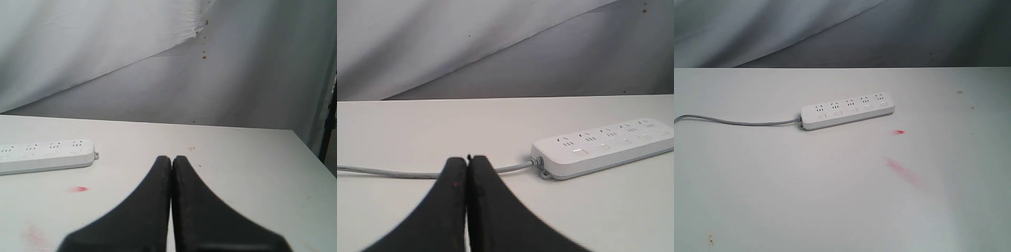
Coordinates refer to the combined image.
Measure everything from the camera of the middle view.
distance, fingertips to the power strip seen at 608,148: 44.9 cm.
